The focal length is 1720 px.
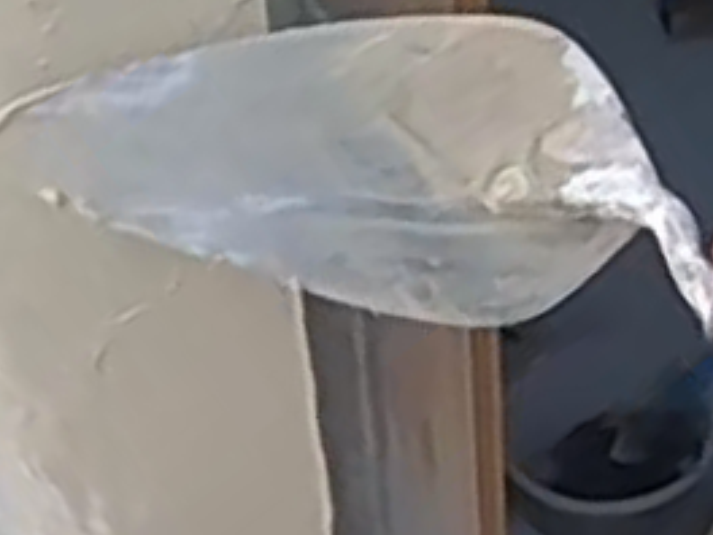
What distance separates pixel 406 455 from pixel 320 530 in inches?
2.84

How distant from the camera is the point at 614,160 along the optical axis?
1.384 feet

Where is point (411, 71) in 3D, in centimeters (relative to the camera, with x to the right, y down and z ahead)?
(1.3, -4.7, 40.9)

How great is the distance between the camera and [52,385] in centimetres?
49.7

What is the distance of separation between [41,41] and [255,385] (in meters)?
0.129

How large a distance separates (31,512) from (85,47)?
0.553 feet

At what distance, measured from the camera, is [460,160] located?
1.395ft

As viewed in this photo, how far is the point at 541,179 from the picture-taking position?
1.394ft

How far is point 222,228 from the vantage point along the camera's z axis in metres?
0.440

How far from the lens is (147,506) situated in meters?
0.534

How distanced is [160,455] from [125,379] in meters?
0.033

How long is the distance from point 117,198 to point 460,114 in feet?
0.290

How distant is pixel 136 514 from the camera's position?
536mm

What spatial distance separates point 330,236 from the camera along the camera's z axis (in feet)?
1.445

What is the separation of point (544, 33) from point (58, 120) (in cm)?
12.0

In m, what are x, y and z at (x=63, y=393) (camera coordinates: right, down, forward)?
(-0.083, 0.036, 0.500)

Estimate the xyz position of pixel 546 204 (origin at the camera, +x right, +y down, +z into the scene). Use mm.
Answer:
(48, -16, 427)

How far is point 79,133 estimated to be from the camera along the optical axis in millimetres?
425
